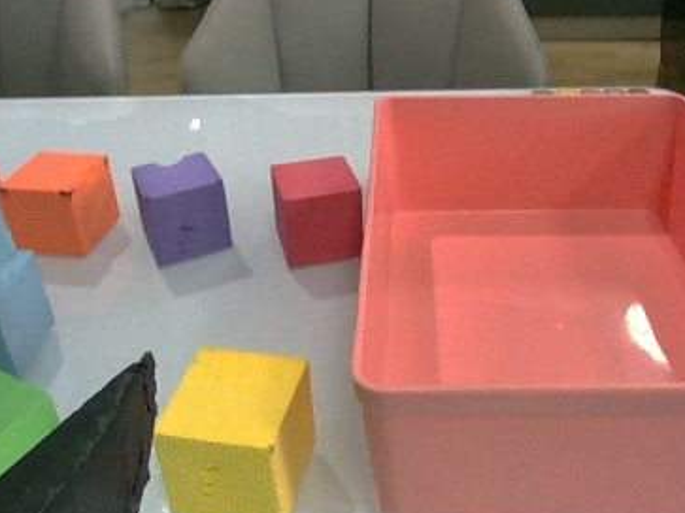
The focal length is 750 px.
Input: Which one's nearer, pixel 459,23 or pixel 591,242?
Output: pixel 591,242
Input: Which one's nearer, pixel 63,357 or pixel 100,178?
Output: pixel 63,357
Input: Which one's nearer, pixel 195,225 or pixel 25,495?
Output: pixel 25,495
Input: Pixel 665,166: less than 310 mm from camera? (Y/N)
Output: N
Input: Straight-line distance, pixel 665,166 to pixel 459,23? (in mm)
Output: 482
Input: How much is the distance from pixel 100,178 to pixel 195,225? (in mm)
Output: 98
